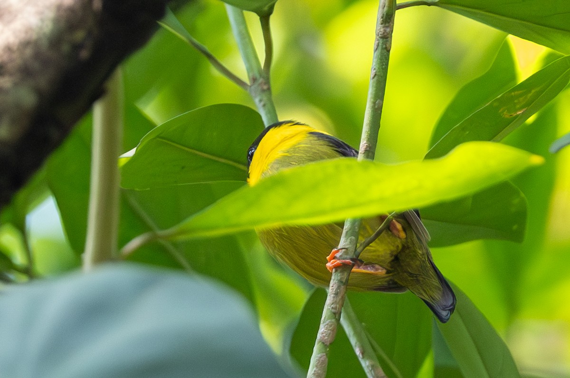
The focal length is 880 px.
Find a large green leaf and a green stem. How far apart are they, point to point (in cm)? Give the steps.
Large green leaf: at (356, 190), depth ~ 30.8 cm
Green stem: at (105, 176), depth ~ 33.0 cm
Difference across the image ~ 9.2 cm
Depth difference = 33.0 - 30.8 = 2.2 cm
Straight-line distance = sqrt(difference across the image**2 + depth difference**2) = sqrt(9.2**2 + 2.2**2) = 9.5 cm
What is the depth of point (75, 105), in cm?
34.2
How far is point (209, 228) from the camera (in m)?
0.316
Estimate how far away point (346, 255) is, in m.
0.379
